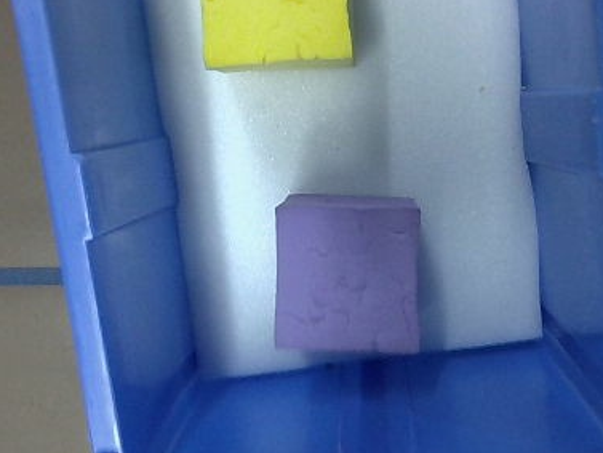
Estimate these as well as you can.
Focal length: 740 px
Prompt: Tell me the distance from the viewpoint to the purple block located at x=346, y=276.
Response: 29.9 cm

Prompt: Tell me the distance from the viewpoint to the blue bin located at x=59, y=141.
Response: 25.4 cm

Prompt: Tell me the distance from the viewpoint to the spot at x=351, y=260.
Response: 29.9 cm

